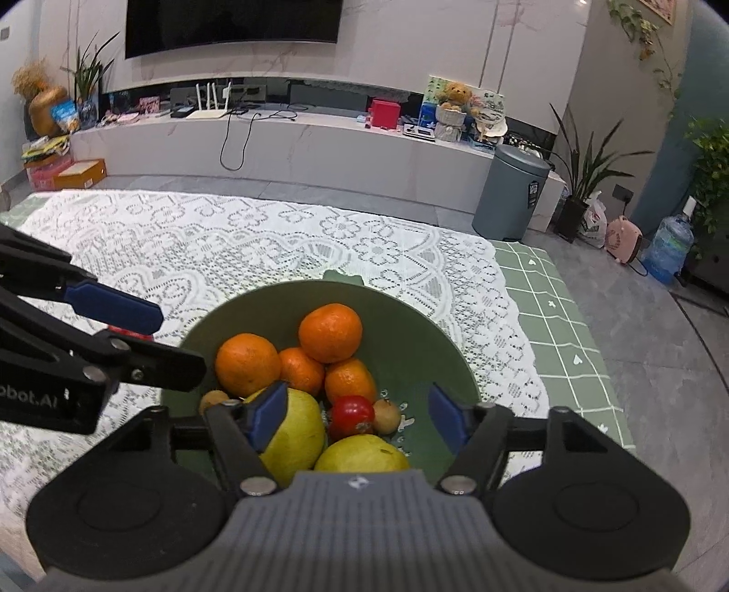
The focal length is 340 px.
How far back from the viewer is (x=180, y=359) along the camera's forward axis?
12.3 centimetres

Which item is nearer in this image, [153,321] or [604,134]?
[153,321]

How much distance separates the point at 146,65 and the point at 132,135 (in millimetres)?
475

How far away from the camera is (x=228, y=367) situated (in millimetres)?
217

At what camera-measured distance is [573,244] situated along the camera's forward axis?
5.140 ft

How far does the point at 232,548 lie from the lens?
3.7 centimetres

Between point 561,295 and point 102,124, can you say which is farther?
point 102,124

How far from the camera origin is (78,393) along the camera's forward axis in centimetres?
6.5

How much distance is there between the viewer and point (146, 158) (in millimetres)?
1447

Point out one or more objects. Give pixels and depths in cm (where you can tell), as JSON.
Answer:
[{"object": "green bowl", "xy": [410, 328], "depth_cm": 25.5}, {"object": "low TV bench", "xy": [319, 146], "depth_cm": 141.3}, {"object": "white lace cloth", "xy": [274, 237]}, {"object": "small red fruit", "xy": [351, 417], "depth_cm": 21.3}, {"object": "water bottle", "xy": [670, 246]}, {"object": "green checked cloth", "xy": [561, 319], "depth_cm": 40.2}]

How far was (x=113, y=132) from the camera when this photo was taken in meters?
1.33

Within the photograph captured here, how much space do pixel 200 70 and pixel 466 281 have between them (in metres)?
1.83

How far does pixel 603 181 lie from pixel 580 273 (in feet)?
2.49

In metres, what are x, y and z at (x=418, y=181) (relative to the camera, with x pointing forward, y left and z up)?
(1.491, -0.269, 0.584)

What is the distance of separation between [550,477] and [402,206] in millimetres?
1560

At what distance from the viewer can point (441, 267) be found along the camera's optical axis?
44.5 cm

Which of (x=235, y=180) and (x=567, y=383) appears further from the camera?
(x=235, y=180)

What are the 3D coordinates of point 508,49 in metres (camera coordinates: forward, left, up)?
(1.190, -0.726, 1.257)
